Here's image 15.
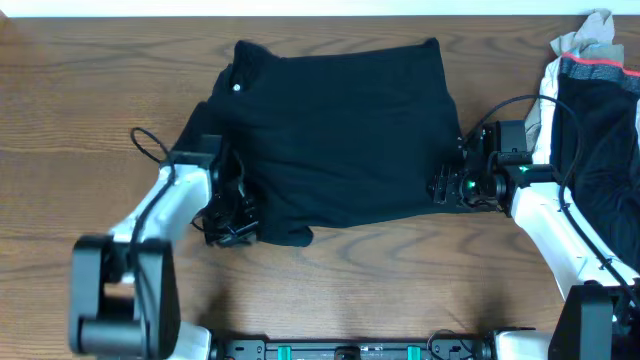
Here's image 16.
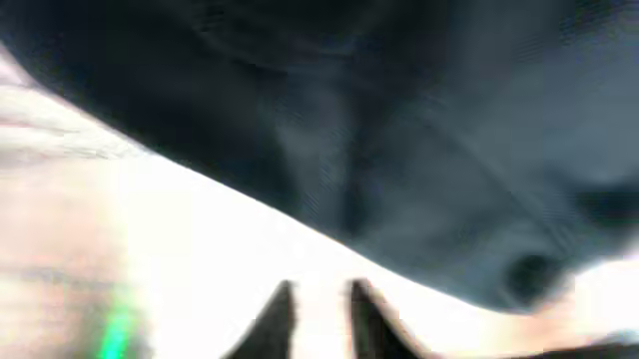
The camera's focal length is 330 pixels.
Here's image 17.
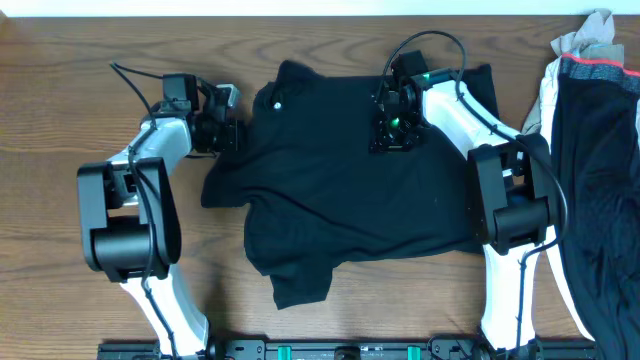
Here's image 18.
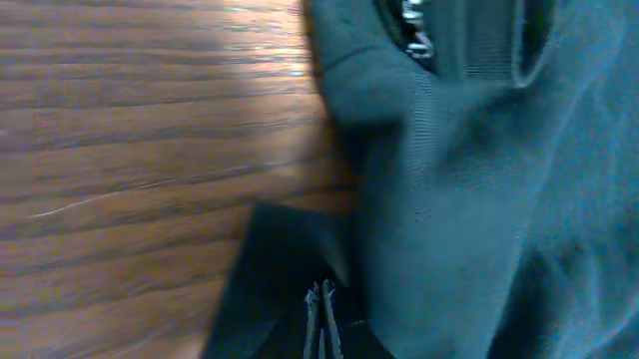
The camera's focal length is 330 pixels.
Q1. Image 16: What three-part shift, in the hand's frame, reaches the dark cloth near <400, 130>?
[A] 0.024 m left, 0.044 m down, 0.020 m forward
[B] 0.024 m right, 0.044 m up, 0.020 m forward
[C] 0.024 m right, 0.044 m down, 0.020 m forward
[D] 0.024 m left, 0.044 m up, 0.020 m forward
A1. [B]

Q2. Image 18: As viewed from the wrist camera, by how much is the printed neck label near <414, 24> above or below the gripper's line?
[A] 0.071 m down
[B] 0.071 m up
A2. [B]

